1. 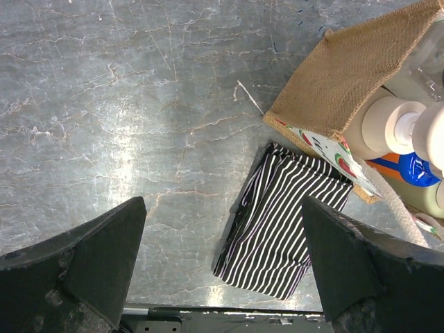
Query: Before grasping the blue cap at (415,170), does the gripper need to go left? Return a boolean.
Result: false
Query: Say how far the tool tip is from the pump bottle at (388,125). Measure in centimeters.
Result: about 14.5 centimetres
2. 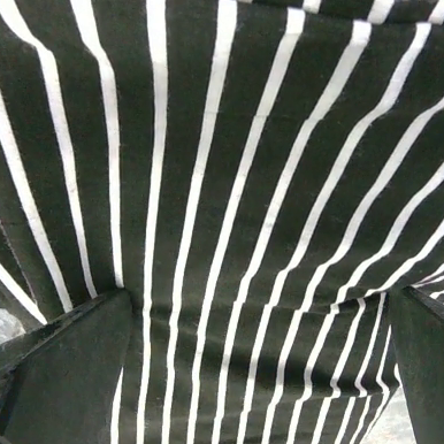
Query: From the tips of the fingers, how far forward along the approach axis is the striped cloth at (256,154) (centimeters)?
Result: about 0.6 centimetres
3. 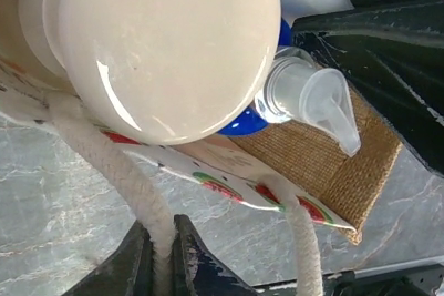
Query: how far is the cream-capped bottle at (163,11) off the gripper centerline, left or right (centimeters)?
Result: right: 0.1 centimetres
